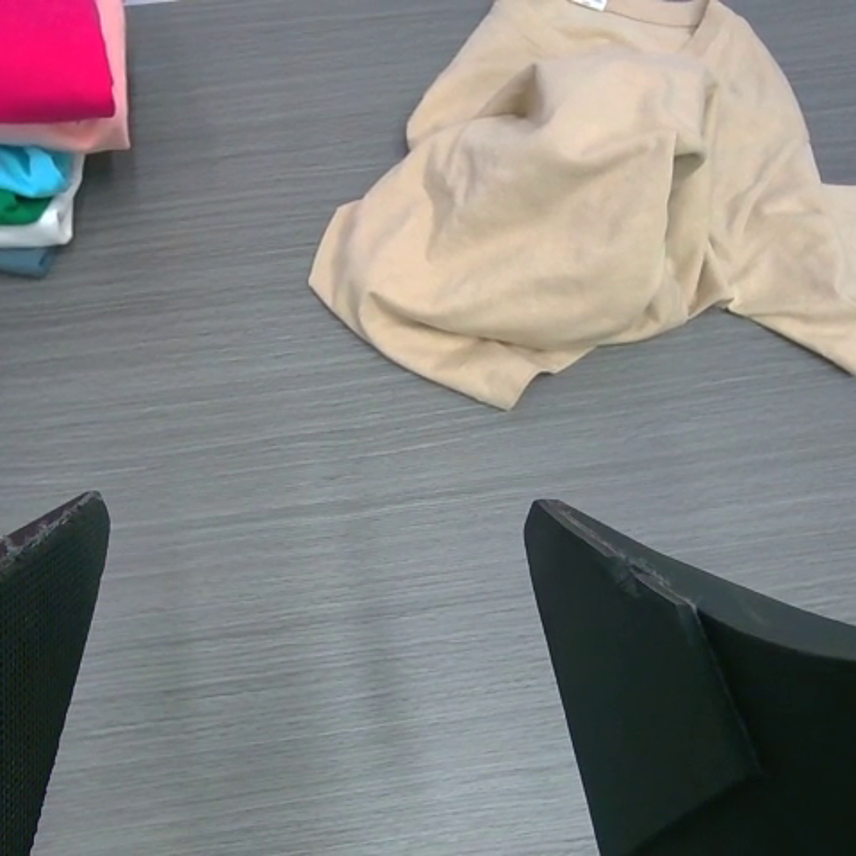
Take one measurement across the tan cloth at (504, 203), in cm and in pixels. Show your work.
Real size ≈ 35.1 cm
Endpoints: (333, 220), (818, 173)
Size in pixels = √((818 − 333)² + (220 − 173)²) = 487 px
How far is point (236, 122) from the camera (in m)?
0.54
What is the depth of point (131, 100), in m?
0.56
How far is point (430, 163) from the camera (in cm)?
47.1
